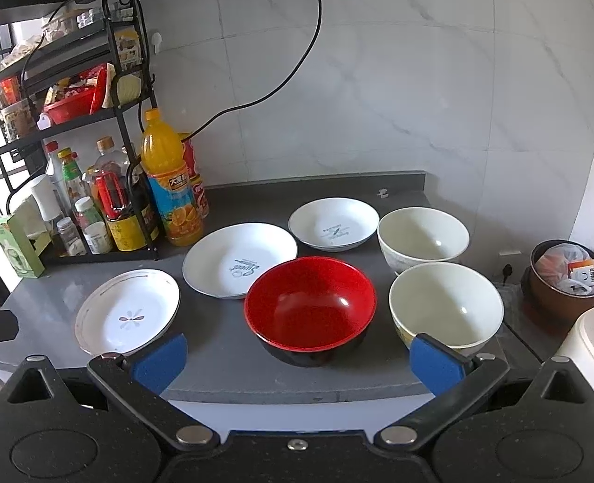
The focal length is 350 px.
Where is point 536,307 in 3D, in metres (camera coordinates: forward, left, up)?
(0.701, -0.598, -0.159)

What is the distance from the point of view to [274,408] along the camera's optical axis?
0.432 m

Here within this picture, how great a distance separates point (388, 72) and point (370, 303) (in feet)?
1.645

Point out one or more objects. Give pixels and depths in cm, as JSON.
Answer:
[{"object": "grey countertop", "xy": [218, 376], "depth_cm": 44.4}, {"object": "red bowl", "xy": [310, 304], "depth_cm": 50.3}]

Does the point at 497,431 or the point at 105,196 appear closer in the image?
the point at 497,431

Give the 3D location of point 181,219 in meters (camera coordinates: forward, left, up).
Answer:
(0.669, 0.232, 0.044)

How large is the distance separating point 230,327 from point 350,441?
1.585 ft

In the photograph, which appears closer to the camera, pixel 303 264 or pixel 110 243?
pixel 303 264

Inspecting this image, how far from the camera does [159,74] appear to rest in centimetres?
66.2

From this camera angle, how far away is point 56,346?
49.9 centimetres

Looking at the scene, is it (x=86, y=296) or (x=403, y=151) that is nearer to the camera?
(x=86, y=296)

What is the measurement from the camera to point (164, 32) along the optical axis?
1.990ft

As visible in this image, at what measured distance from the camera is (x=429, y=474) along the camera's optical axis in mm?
43

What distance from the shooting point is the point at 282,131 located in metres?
0.744

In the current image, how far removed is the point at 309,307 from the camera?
500mm

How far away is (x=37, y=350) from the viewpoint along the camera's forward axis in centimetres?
49.1

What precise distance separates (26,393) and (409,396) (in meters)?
0.442

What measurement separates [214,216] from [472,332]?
604mm
